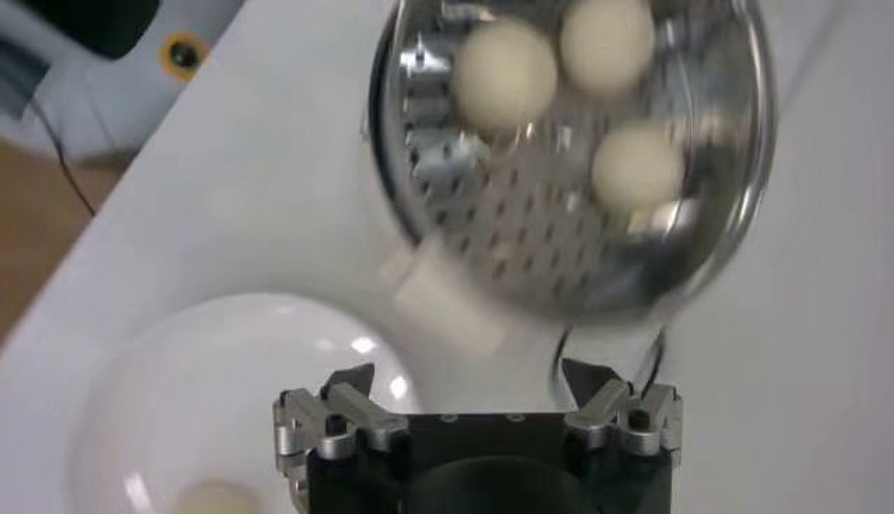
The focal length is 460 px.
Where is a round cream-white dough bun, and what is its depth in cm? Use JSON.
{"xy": [504, 78], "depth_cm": 30.7}
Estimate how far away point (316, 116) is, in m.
0.45
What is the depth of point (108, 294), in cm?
40.7
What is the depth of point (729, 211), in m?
0.34
